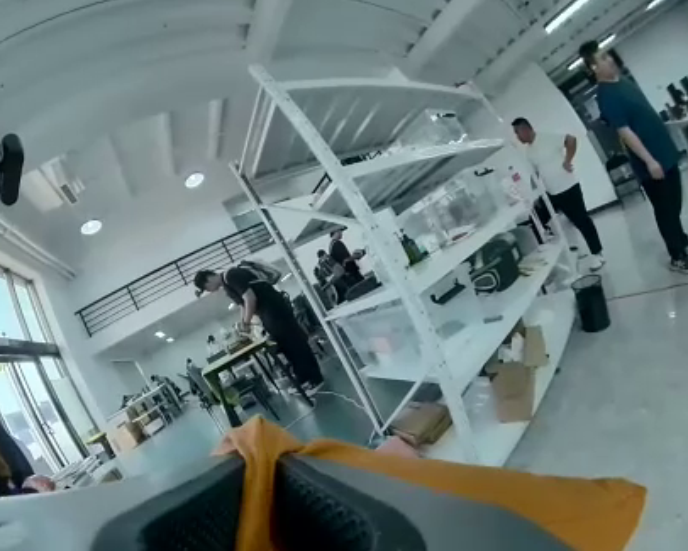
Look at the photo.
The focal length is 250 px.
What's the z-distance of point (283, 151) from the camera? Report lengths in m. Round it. 1.29 meters
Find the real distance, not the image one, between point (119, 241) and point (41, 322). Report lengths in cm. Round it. 271 centimeters
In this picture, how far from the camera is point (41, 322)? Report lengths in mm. 2743 millimeters
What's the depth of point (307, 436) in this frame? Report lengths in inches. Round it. 61 inches
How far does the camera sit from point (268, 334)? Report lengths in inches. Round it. 88 inches
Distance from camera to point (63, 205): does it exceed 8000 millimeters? no
